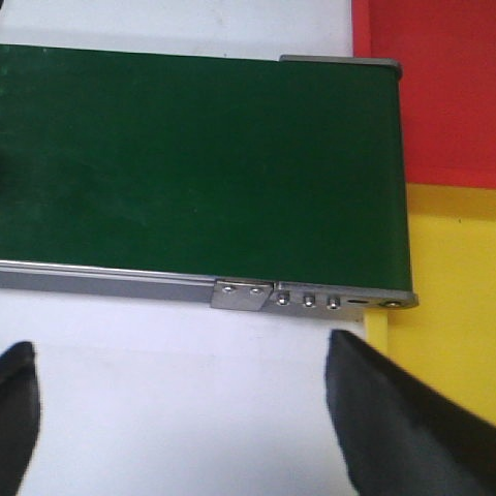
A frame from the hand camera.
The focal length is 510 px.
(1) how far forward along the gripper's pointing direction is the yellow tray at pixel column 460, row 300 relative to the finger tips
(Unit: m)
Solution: around 0.21m
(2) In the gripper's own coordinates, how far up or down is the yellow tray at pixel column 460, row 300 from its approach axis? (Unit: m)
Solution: down 0.09m
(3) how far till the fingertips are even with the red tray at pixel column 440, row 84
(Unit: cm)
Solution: around 33cm
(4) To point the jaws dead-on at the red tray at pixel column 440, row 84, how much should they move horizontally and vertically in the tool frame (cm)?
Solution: right 20cm, up 4cm
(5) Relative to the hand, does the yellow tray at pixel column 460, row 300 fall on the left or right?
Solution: right
